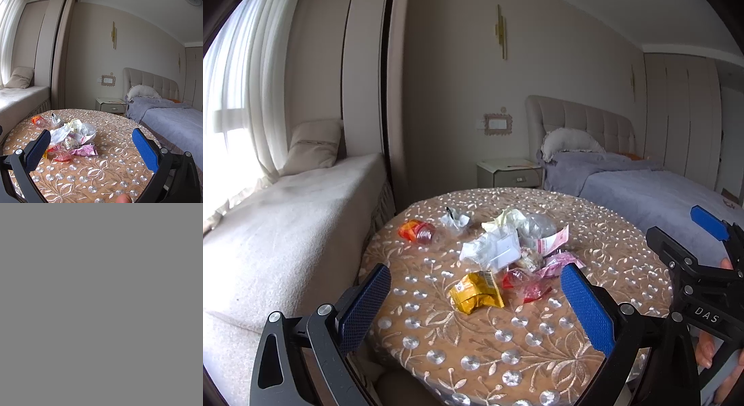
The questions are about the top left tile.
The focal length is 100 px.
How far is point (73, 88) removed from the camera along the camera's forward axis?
171.9cm

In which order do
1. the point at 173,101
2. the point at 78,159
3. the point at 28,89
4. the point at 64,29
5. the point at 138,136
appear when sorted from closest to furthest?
the point at 138,136, the point at 78,159, the point at 28,89, the point at 64,29, the point at 173,101

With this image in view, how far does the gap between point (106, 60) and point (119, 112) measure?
0.966 metres

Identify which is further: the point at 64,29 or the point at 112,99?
the point at 112,99

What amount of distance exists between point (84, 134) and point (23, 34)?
172.6cm

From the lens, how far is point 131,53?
183.7cm

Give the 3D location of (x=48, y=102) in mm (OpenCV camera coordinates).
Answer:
(-659, 12, 1129)

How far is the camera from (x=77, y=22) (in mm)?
1425

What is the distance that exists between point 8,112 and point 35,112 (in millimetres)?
387

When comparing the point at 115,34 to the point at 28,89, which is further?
the point at 115,34

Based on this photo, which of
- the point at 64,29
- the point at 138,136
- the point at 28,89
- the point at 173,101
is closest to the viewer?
the point at 138,136

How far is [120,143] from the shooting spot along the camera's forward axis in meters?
0.426

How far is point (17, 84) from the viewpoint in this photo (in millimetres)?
915

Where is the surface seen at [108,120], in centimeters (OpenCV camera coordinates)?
(4.4, 12.8, 65.6)

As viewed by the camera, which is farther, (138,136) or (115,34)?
(115,34)

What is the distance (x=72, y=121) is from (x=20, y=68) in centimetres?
130.1

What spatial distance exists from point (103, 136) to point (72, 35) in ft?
5.824

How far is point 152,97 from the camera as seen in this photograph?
5.872ft

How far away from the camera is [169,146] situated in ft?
2.488

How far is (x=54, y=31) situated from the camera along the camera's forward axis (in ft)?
3.424

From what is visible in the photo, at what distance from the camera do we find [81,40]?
5.083 feet

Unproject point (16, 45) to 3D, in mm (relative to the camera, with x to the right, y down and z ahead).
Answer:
(-1281, -884, 941)

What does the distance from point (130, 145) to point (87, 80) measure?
4.966 ft
